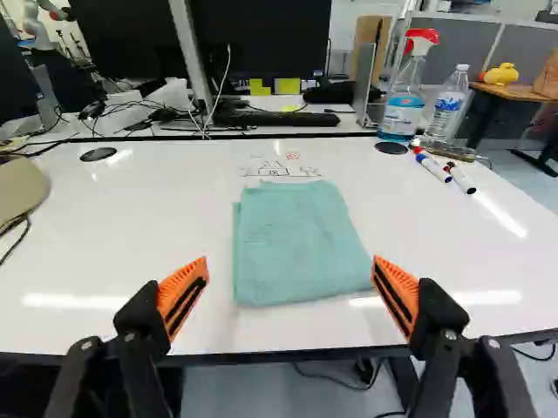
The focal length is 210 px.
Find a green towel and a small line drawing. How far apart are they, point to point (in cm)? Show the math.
Green towel: pixel (296, 243), depth ~ 30.5 cm
Small line drawing: pixel (281, 169), depth ~ 50.8 cm
Offset in the image plane ~ 15.8 cm
Depth offset = 50.8 - 30.5 = 20.3 cm
Distance = sqrt(offset in the image plane**2 + depth offset**2) = sqrt(15.8**2 + 20.3**2) = 25.7 cm
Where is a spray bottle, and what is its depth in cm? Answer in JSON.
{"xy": [406, 91], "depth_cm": 56.7}
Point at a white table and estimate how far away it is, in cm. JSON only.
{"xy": [114, 252], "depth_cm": 29.9}
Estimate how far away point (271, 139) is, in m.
0.660
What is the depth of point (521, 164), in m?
2.127
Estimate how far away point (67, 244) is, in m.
0.309
